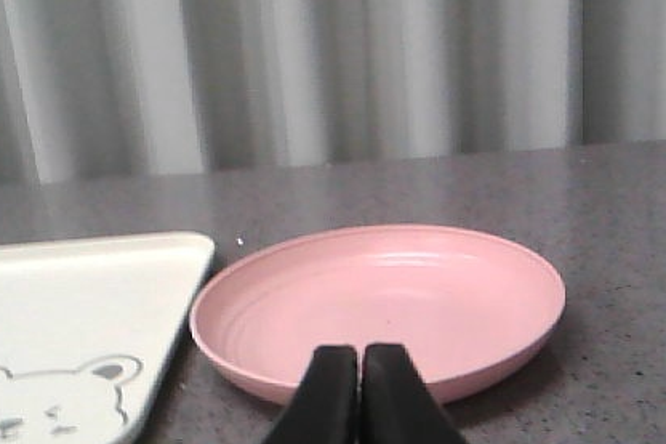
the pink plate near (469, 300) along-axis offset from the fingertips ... 29.6 cm
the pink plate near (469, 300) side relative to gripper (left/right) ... right
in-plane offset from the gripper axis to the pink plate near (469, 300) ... 6.3 cm to the right and 14.0 cm down
